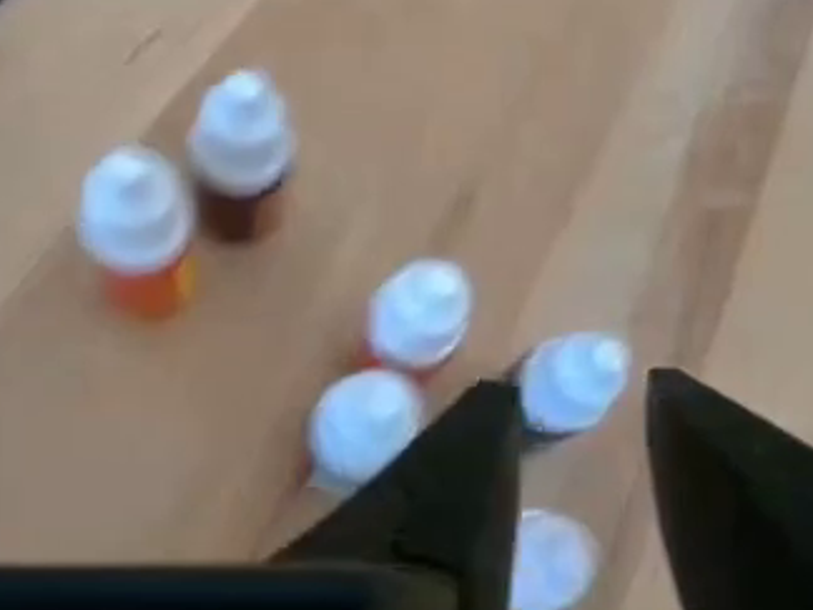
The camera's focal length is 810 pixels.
With y measured upward from the image's bottom edge, which of the small bottle seen at [136, 214] or the tiny bottle seen at [370, 405] comes first when sorting by y ascending?
the tiny bottle

If you crop this photo from the bottom edge upward, is the tiny bottle seen at [370, 405] the last of the two to be cut away, compared with the small bottle seen at [136, 214]?
no

Which way in the image would the tiny bottle seen at [370, 405] need to slide to cover the small bottle seen at [136, 214], left or right?
left

To set a block down between the tiny bottle seen at [370, 405] and the small bottle seen at [136, 214] in the image, which side of the small bottle seen at [136, 214] should it go on, left or right?
right

